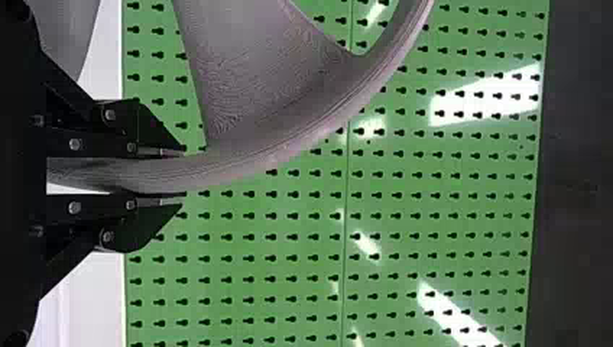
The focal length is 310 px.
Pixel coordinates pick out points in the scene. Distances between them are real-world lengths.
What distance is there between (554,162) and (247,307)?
1.107 metres

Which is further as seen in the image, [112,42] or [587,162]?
[587,162]

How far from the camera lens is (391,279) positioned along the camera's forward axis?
77.0 centimetres

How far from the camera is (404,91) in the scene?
2.426 feet

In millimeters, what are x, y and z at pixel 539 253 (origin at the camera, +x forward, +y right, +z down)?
(1090, 819, 273)

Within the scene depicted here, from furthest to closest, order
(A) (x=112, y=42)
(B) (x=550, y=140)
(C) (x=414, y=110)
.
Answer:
1. (B) (x=550, y=140)
2. (C) (x=414, y=110)
3. (A) (x=112, y=42)

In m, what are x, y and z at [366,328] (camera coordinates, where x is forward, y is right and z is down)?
(0.771, 0.145, 0.379)

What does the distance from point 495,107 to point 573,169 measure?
0.577 metres

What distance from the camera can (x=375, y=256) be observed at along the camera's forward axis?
76.9 cm

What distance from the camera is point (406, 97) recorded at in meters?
0.741

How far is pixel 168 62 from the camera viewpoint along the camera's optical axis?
672 mm

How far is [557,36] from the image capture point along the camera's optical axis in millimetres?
1034

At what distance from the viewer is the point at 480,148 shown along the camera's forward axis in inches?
30.43

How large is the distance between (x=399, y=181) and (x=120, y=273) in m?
0.669

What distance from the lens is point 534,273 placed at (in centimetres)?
109.6

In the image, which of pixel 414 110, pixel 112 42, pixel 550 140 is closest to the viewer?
pixel 112 42

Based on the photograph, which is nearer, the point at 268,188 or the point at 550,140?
the point at 268,188

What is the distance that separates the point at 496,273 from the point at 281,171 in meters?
0.618

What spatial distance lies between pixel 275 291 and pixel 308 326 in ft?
0.395

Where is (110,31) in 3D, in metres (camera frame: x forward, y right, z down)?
(0.622, -0.398, -0.293)

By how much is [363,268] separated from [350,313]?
11.6cm

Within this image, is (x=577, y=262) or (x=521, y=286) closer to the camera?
(x=521, y=286)

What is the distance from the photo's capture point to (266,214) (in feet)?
2.378
